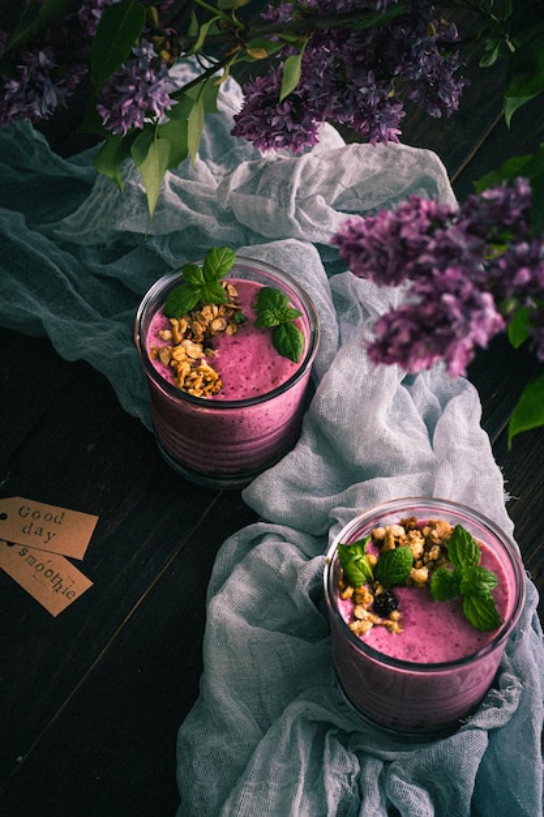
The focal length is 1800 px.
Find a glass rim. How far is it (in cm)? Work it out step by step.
Location: (431, 507)
Edges: (324, 574), (525, 593)
Apparent span = √((525 - 324)² + (593 - 574)²) = 202 px
Physical span ≈ 8.8 cm
Depth = focal length × physical span / apparent span = 1800 × 8.8 / 202 = 78.4 cm
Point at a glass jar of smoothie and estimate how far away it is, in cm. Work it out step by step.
Location: (415, 624)
Edges: (405, 739), (436, 499)
Apparent span = √((436 - 405)² + (739 - 499)²) = 242 px
Physical span ≈ 10.4 cm
Depth = focal length × physical span / apparent span = 1800 × 10.4 / 242 = 77.4 cm
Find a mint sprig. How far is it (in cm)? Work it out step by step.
Location: (467, 581)
Edges: (452, 533), (485, 631)
Apparent span = √((485 - 452)² + (631 - 533)²) = 103 px
Physical span ≈ 4.4 cm
Depth = focal length × physical span / apparent span = 1800 × 4.4 / 103 = 76.9 cm
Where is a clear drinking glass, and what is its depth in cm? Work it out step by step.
Location: (412, 680)
Edges: (399, 738), (444, 500)
Apparent span = √((444 - 399)² + (738 - 500)²) = 242 px
Physical span ≈ 10.5 cm
Depth = focal length × physical span / apparent span = 1800 × 10.5 / 242 = 78.1 cm
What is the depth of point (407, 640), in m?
0.77
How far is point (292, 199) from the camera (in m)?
0.91
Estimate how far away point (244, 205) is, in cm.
91.4
